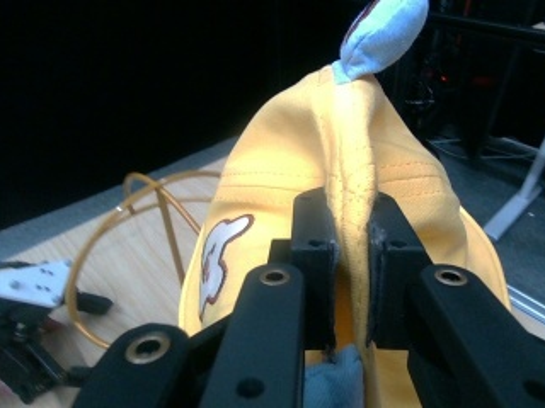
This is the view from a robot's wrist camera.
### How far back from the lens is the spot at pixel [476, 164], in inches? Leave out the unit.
71.2

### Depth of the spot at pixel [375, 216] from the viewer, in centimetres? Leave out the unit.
9.0

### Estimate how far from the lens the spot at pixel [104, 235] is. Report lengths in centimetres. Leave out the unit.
60.5

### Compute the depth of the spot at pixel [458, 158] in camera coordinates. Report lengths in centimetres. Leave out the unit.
185.5

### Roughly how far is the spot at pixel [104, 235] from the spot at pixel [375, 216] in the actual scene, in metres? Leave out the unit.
0.592

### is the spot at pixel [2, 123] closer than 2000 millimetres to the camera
Yes

